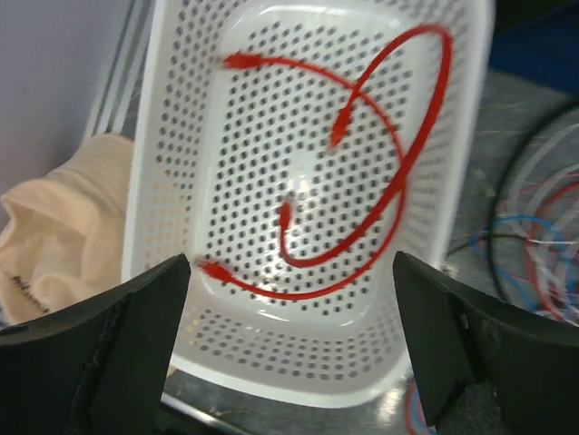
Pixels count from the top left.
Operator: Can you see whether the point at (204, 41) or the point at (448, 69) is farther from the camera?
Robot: the point at (204, 41)
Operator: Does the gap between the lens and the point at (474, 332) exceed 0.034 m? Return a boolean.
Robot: true
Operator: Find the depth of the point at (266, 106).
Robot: 0.343 m
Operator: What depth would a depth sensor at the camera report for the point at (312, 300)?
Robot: 0.346 m
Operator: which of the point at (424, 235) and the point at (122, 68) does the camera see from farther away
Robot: the point at (122, 68)
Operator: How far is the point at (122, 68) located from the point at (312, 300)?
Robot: 0.324 m
